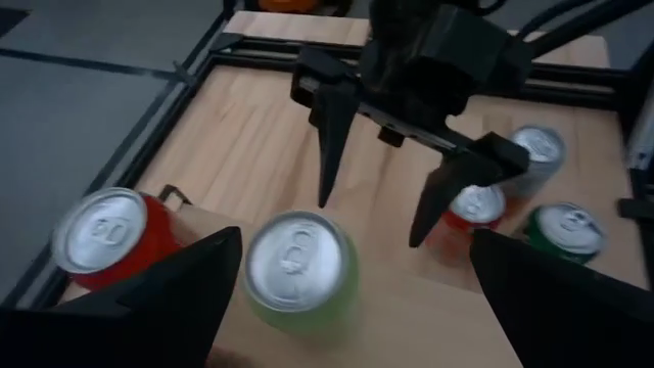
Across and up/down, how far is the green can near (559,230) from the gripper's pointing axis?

8.0 inches right; 3.4 inches down

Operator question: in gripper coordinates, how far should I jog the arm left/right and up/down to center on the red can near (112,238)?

5.2 inches left; 1.4 inches down

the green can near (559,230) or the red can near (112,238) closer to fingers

red can

